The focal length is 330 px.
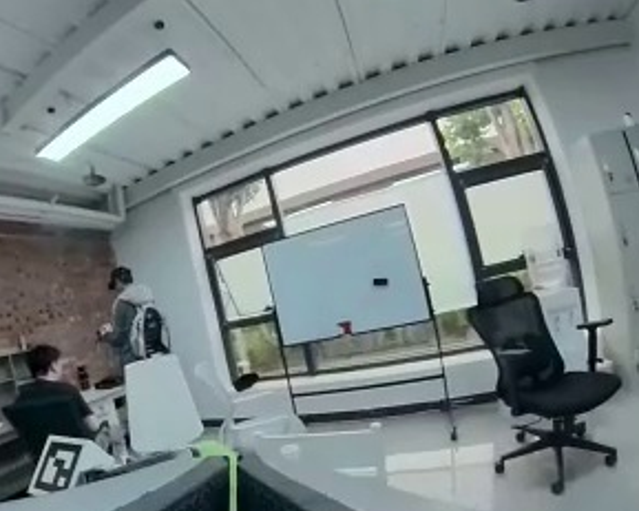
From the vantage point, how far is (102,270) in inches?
131.85

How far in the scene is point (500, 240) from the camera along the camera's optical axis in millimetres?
3004

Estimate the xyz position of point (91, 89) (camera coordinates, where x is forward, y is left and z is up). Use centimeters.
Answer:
(182.2, 144.2, 117.8)

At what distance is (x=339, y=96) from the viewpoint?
116.11 inches

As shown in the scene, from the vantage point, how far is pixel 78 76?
1.66 metres

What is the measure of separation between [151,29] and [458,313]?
3177 mm

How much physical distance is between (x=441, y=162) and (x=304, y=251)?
1.56 m

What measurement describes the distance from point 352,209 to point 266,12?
1893 millimetres

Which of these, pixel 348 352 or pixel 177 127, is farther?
pixel 348 352

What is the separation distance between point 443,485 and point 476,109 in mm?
3064

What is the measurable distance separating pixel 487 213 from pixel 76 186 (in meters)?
4.04

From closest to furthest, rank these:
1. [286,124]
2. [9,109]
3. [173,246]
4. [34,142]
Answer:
[9,109], [34,142], [286,124], [173,246]

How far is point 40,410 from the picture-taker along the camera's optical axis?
1.26m

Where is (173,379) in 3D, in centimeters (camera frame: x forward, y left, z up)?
(59.9, 28.7, -25.0)

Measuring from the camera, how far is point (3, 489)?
1.42 metres

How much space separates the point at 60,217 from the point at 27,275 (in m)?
0.66

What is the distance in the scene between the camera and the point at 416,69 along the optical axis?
9.242 ft

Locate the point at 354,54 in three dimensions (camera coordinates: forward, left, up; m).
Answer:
(2.503, -0.325, 1.543)

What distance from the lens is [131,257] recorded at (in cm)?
354.4

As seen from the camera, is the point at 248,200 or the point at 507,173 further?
the point at 248,200

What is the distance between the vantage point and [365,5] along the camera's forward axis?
2.00 meters

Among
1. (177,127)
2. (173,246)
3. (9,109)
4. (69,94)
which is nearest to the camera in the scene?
(9,109)

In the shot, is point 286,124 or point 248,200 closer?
point 286,124
